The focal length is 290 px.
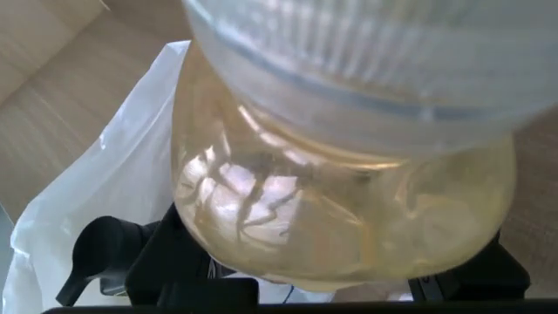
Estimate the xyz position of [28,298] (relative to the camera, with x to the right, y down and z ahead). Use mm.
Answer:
(-180, 104, 203)

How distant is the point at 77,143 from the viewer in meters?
0.386

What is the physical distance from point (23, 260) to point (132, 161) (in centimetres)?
10.9

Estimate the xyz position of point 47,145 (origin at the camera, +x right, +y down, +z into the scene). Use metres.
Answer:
(-0.328, -0.014, 0.401)

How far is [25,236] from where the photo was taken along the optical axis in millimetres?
224

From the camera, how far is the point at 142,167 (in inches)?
10.89

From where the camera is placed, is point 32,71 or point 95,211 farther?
point 32,71

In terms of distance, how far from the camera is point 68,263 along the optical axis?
238 millimetres

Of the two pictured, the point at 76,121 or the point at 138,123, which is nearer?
the point at 138,123

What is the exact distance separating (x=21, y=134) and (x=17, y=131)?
0.057 feet

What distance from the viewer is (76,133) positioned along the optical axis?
1.302 ft

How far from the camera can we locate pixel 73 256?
0.149m

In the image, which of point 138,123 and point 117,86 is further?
point 117,86

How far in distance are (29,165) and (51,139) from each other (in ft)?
0.145

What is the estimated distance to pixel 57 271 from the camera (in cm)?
22.8

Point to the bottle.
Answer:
(350, 182)

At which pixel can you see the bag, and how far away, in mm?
(87, 201), 252 mm

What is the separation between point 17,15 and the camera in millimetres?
443

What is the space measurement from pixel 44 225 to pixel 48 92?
0.336m
